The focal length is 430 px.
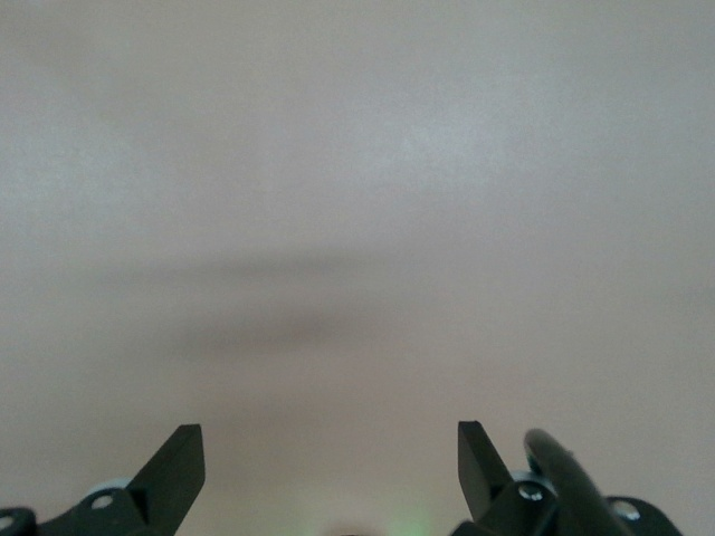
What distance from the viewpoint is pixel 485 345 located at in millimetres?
633

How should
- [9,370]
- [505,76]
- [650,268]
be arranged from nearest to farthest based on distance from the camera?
[505,76], [650,268], [9,370]

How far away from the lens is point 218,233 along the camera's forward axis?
24.06 inches

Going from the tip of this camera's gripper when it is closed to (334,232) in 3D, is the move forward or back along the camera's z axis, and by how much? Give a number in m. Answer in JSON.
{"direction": "forward", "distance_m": 0.444}

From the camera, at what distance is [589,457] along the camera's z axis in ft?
2.173

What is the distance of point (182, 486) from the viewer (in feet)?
0.434

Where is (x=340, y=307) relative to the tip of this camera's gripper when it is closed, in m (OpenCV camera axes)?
(-0.018, -0.005, 0.463)

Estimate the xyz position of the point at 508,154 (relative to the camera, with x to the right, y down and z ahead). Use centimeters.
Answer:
(20.2, -15.6, 58.5)

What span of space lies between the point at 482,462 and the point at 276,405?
0.579 m

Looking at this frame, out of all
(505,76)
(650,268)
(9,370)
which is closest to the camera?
(505,76)

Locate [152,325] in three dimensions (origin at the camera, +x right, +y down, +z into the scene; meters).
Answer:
(-0.307, 0.083, 0.636)

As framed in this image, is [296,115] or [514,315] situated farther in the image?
[514,315]

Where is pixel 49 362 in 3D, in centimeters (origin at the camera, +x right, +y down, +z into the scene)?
(-47.0, 14.0, 64.8)

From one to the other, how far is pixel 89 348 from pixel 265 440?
0.978ft

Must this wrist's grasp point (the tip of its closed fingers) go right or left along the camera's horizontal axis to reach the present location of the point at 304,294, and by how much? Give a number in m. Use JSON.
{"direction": "left", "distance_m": 0.069}

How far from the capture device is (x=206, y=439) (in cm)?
66.6

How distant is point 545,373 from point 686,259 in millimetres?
253

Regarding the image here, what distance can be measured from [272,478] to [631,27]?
81.8 centimetres

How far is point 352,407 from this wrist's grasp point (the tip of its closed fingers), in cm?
51.2

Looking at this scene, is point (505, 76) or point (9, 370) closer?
point (505, 76)

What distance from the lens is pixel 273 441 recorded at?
2.185 feet

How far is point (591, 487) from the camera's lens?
0.111 metres

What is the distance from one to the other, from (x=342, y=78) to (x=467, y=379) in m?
0.461

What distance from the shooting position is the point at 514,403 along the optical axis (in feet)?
2.128

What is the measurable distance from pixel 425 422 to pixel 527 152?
1.376 ft

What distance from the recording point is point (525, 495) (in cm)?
10.2
